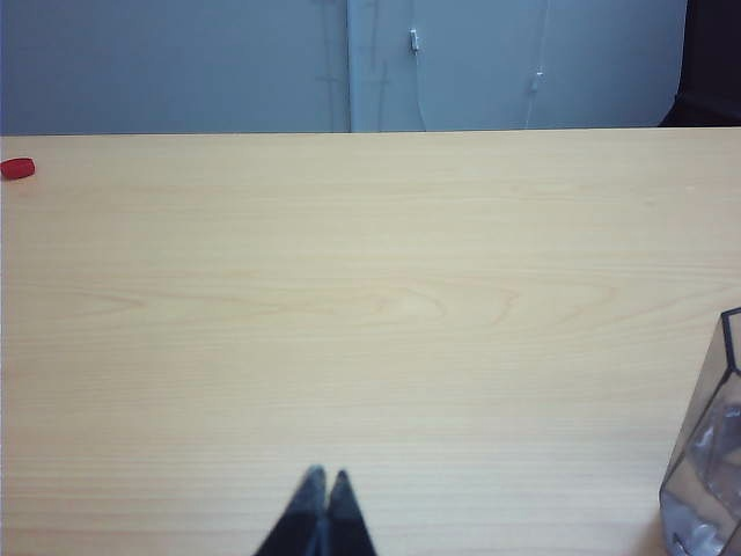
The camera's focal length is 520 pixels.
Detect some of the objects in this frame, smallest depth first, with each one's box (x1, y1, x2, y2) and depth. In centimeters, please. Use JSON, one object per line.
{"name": "clear glass container", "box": [660, 308, 741, 556], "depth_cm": 18.8}
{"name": "red bottle cap", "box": [0, 158, 35, 180], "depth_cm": 56.4}

